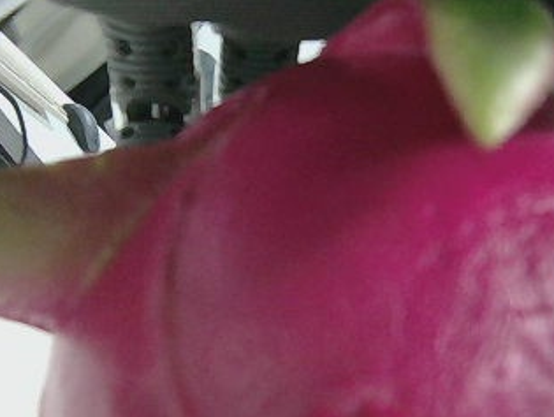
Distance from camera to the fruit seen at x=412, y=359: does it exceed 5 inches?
Nope.

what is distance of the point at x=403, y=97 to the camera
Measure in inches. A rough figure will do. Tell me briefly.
The point at x=403, y=97 sits about 3 inches away.

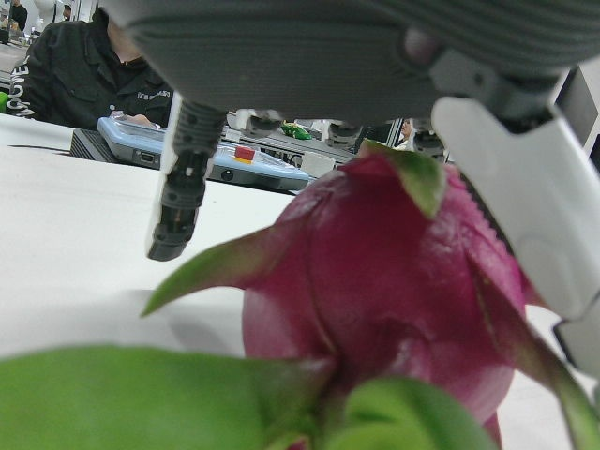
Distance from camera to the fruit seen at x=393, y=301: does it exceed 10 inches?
Nope.

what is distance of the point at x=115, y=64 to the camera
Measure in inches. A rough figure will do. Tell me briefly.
The point at x=115, y=64 sits about 52 inches away.

